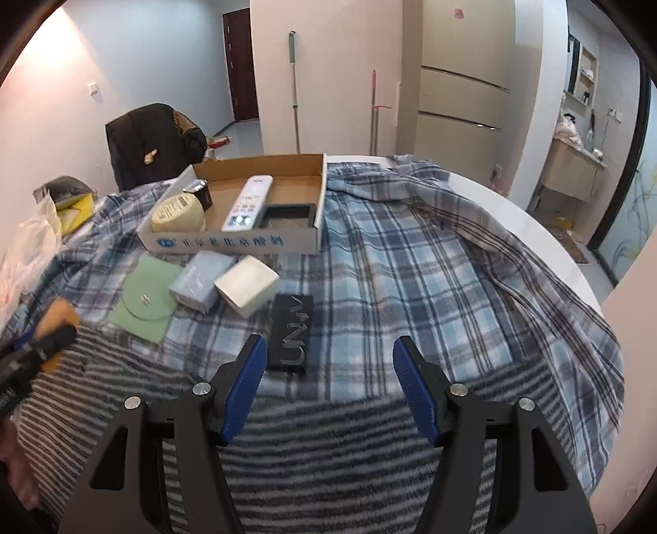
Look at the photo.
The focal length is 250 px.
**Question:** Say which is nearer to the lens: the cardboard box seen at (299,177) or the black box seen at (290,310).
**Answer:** black box

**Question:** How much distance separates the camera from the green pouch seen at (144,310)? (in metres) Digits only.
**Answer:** 0.21

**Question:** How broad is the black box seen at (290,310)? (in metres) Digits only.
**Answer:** 0.03

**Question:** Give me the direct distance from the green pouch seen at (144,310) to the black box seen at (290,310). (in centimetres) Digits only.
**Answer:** 16

